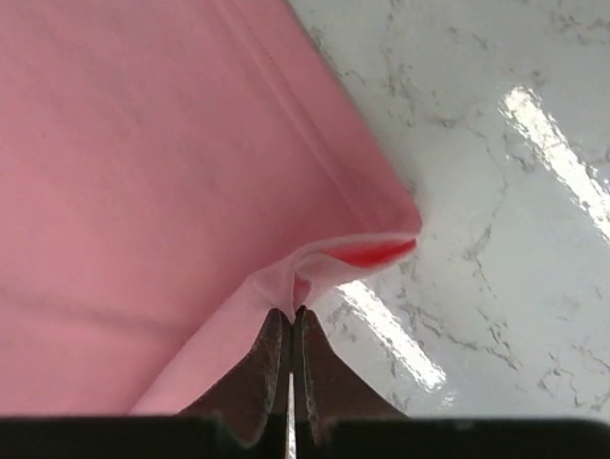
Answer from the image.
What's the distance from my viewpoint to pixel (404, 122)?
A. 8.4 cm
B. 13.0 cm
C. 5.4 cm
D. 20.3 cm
D.
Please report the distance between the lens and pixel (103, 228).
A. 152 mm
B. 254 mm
B.
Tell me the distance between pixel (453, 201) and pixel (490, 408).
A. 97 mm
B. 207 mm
A.
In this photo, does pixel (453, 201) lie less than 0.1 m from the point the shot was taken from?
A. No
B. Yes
A.
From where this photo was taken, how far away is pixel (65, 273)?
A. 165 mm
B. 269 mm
B.
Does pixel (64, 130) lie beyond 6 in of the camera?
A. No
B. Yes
B.
